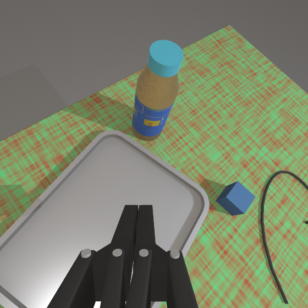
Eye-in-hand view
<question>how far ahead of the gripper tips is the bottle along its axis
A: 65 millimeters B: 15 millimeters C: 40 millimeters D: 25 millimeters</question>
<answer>A</answer>
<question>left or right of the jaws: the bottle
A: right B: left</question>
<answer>A</answer>
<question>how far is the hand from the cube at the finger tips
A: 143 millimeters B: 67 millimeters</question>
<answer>A</answer>
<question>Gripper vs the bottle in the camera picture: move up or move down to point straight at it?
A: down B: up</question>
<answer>B</answer>
